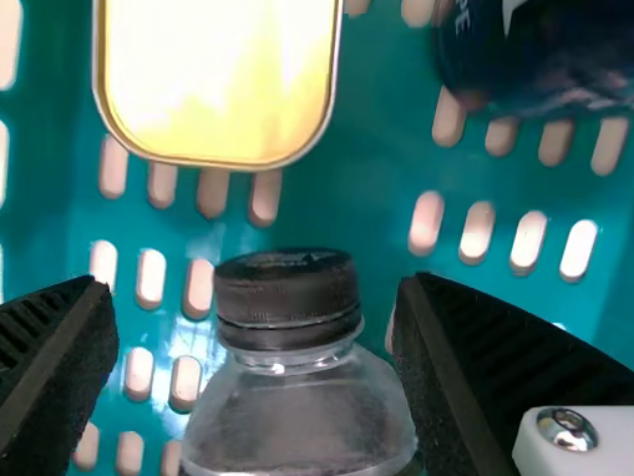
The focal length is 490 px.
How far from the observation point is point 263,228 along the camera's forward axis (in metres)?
0.169

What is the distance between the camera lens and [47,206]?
0.153m

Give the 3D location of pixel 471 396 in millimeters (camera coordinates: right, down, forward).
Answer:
(25, 26, 80)

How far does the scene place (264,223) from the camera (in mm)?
168

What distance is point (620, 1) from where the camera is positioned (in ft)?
0.235

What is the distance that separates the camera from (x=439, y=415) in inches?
3.38

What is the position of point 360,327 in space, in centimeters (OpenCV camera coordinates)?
(1.2, 2.4, 13.1)

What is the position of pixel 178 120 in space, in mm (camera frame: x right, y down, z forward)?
(-33, -28, 114)

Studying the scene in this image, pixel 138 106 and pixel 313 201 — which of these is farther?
pixel 313 201

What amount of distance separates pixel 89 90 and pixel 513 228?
0.494ft

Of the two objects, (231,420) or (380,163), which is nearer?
(231,420)

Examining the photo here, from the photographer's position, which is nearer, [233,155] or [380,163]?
[233,155]

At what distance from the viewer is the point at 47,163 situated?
14.9 centimetres

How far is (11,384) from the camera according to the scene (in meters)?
0.078

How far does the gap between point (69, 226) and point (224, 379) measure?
3.11 inches

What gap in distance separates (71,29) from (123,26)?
0.171 feet

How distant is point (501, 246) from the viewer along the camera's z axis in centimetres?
17.1

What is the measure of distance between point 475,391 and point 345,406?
0.152ft

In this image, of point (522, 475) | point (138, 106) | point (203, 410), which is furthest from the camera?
point (203, 410)

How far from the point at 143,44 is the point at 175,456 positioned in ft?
0.493

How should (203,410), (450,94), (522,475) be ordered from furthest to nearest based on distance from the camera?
(450,94)
(203,410)
(522,475)

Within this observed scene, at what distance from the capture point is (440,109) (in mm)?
163

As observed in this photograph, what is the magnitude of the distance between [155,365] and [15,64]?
109mm
